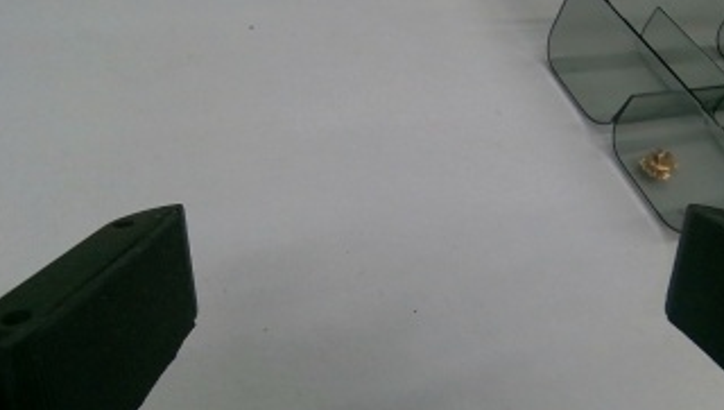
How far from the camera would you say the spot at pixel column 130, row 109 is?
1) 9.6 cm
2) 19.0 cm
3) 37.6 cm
2) 19.0 cm

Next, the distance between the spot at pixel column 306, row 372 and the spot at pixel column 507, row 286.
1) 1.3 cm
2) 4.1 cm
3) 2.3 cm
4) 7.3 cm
4) 7.3 cm

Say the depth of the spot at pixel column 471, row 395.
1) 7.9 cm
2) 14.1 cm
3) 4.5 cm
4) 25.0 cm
2) 14.1 cm

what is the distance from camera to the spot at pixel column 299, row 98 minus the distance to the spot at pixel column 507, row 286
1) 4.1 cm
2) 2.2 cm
1) 4.1 cm

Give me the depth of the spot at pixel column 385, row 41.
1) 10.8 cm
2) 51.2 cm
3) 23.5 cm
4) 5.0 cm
3) 23.5 cm

